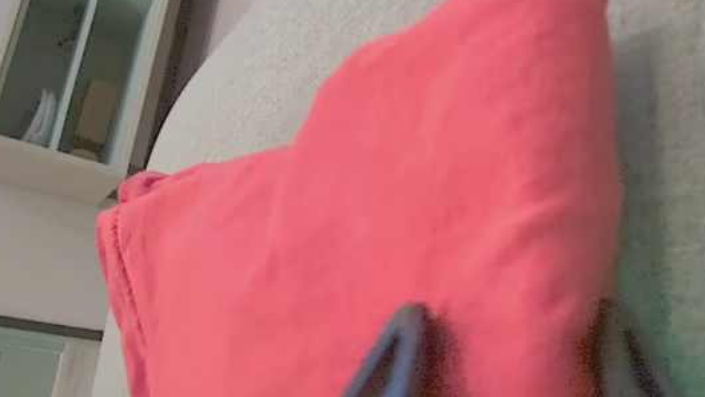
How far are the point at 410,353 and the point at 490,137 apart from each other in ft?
0.109

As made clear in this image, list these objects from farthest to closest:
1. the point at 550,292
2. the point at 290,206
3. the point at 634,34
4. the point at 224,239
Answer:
the point at 224,239 > the point at 290,206 > the point at 634,34 > the point at 550,292

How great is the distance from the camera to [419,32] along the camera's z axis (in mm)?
120

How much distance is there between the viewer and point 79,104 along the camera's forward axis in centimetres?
209.7

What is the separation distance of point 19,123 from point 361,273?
212.0 centimetres

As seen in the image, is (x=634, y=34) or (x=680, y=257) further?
(x=634, y=34)

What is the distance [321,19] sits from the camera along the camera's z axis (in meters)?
0.268

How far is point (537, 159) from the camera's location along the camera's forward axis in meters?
0.089

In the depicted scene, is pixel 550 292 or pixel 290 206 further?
pixel 290 206

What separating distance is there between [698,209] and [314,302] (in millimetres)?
69

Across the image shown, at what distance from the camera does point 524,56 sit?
9.6cm

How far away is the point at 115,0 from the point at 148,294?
2088mm

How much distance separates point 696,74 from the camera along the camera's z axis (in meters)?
0.096

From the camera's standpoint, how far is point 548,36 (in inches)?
3.77

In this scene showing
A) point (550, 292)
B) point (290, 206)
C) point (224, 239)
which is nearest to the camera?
point (550, 292)

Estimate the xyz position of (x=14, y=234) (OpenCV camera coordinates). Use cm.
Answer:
(-96.9, 11.6, 216.5)

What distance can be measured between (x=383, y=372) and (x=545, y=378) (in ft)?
0.073

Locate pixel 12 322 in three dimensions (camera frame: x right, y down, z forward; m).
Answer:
(-0.966, 0.368, 2.115)

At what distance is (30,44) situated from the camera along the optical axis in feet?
6.831

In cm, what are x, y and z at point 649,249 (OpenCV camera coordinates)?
(4.6, 0.7, 9.5)

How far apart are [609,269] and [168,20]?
89.72 inches

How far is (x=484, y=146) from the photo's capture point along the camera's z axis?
0.097 metres

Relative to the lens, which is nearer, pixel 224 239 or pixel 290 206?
pixel 290 206
